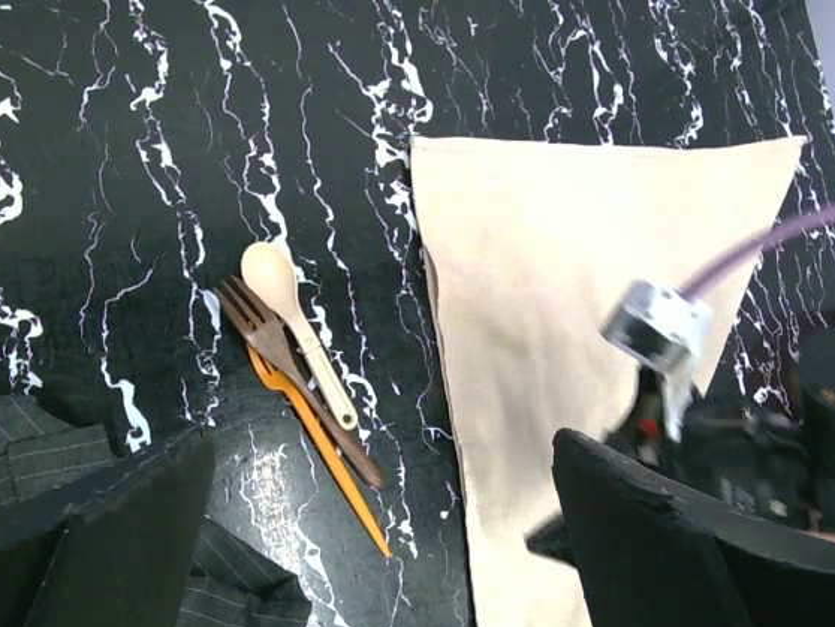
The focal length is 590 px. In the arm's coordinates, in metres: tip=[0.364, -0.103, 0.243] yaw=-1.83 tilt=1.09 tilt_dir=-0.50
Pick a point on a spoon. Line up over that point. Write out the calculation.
Spoon: at (267, 270)
Spot straight below the gripper: (232, 454)
Offset right in the image ≈ 0.012 m
Offset up in the image ≈ 0.115 m
Image right, in the arm's axes = (cos(yaw), sin(yaw)) = (cos(-1.83), sin(-1.83)) = (-0.256, -0.967)
Image up, in the arm's axes = (-sin(yaw), cos(yaw)) = (0.967, -0.256)
Move = offset right × image right + offset up × image up = 0.012 × (-0.256, -0.967) + 0.115 × (0.967, -0.256) = (0.108, -0.041) m
Goal = tip + move = (0.364, -0.103) + (0.108, -0.041) = (0.472, -0.144) m
Length of the move = √(0.108² + (-0.041)²) = 0.116 m
Lined up before moving (within 0.02 m)? 0.116 ≥ 0.02, so no
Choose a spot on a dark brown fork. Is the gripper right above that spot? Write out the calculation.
Dark brown fork: at (253, 320)
Spot straight below the gripper: (232, 454)
Offset right in the image ≈ 0.005 m
Offset up in the image ≈ 0.080 m
Image right, in the arm's axes = (cos(yaw), sin(yaw)) = (cos(-1.83), sin(-1.83)) = (-0.256, -0.967)
Image up, in the arm's axes = (-sin(yaw), cos(yaw)) = (0.967, -0.256)
Move = offset right × image right + offset up × image up = 0.005 × (-0.256, -0.967) + 0.080 × (0.967, -0.256) = (0.076, -0.025) m
Goal = tip + move = (0.364, -0.103) + (0.076, -0.025) = (0.440, -0.128) m
Length of the move = √(0.076² + (-0.025)²) = 0.080 m
Lined up (within 0.02 m)? 0.080 ≥ 0.02, so no
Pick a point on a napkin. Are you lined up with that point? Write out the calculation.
Napkin: at (536, 231)
Spot straight below the gripper: (232, 454)
Offset right in the image ≈ 0.231 m
Offset up in the image ≈ 0.185 m
Image right, in the arm's axes = (cos(yaw), sin(yaw)) = (cos(-1.83), sin(-1.83)) = (-0.256, -0.967)
Image up, in the arm's axes = (-sin(yaw), cos(yaw)) = (0.967, -0.256)
Move = offset right × image right + offset up × image up = 0.231 × (-0.256, -0.967) + 0.185 × (0.967, -0.256) = (0.120, -0.271) m
Goal = tip + move = (0.364, -0.103) + (0.120, -0.271) = (0.484, -0.374) m
Length of the move = √(0.120² + (-0.271)²) = 0.296 m
Lined up (within 0.02 m)? 0.296 ≥ 0.02, so no
